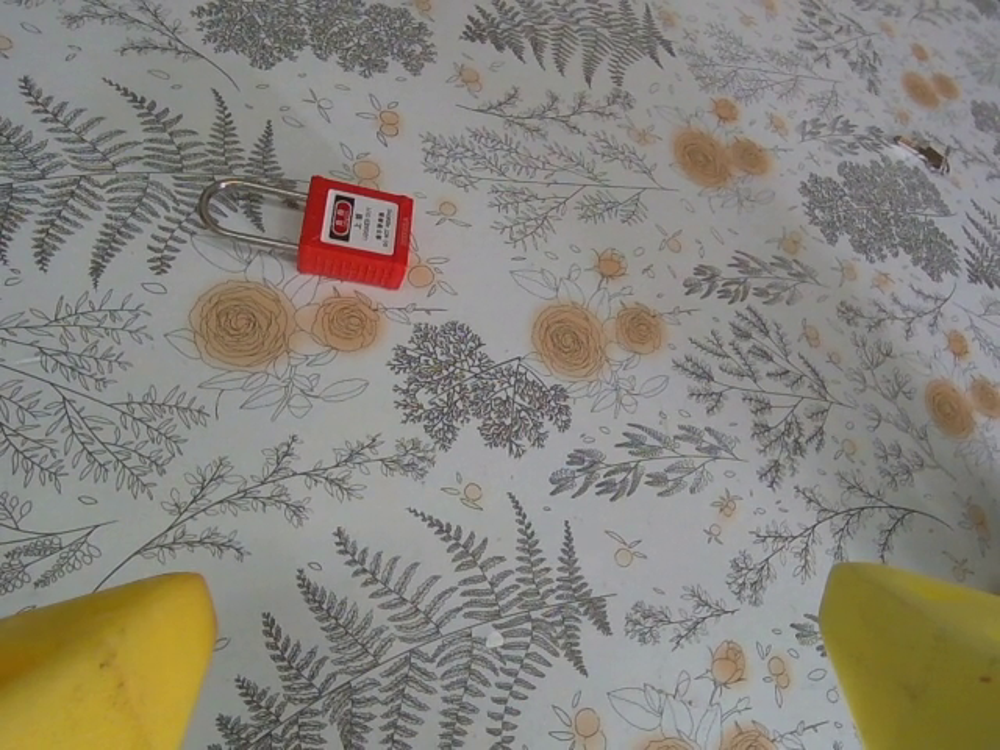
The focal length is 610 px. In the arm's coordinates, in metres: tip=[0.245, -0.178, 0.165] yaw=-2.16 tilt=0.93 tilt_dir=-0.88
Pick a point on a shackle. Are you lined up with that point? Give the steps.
Shackle: at (250, 203)
Going straight down, the gripper lands at: (368, 629)
Gap right in the picture ≈ -0.066 m
Gap up in the picture ≈ 0.173 m
Picture right, in the arm's axes = (cos(yaw), sin(yaw)) = (cos(-2.16), sin(-2.16)) = (-0.556, -0.831)
Picture up, in the arm's axes = (-sin(yaw), cos(yaw)) = (0.831, -0.556)
Move = gap right × picture right + gap up × picture up = -0.066 × (-0.556, -0.831) + 0.173 × (0.831, -0.556) = (0.180, -0.041) m
Goal = tip + move = (0.245, -0.178) + (0.180, -0.041) = (0.425, -0.219) m
Distance to move = √(0.180² + (-0.041)²) = 0.185 m
Lined up (within 0.02 m)? 0.185 ≥ 0.02, so no
